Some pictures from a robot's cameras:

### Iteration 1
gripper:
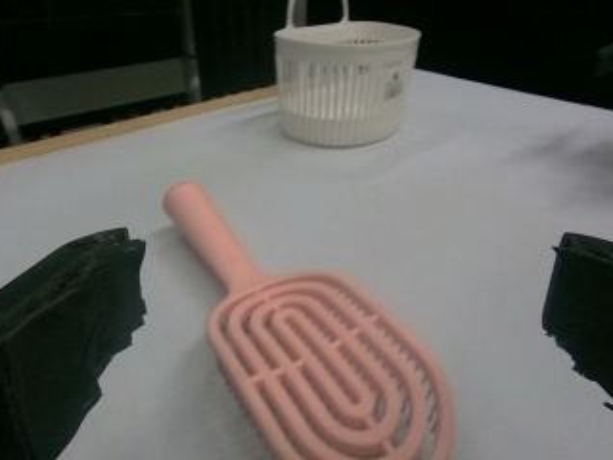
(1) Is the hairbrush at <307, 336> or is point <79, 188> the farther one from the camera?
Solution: Point <79, 188>.
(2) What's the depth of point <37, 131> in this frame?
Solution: Approximately 172 cm.
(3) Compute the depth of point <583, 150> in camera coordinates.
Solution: Approximately 45 cm.

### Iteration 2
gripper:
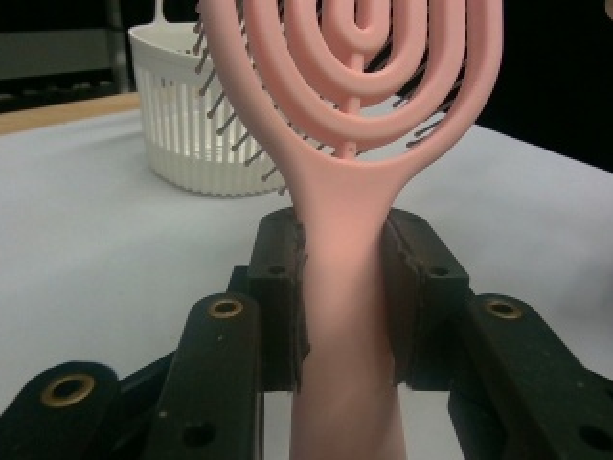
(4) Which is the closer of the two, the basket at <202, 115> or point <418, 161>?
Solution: Point <418, 161>.
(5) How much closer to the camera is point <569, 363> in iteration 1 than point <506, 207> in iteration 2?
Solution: 15 cm.
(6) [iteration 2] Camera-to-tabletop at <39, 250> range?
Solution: Approximately 24 cm.
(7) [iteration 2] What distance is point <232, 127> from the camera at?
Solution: Approximately 28 cm.
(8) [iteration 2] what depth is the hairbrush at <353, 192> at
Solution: Approximately 8 cm.
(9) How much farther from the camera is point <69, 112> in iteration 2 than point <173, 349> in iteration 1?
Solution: 23 cm.
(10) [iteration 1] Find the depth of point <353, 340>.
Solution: Approximately 17 cm.
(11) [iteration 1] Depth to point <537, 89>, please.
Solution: Approximately 69 cm.
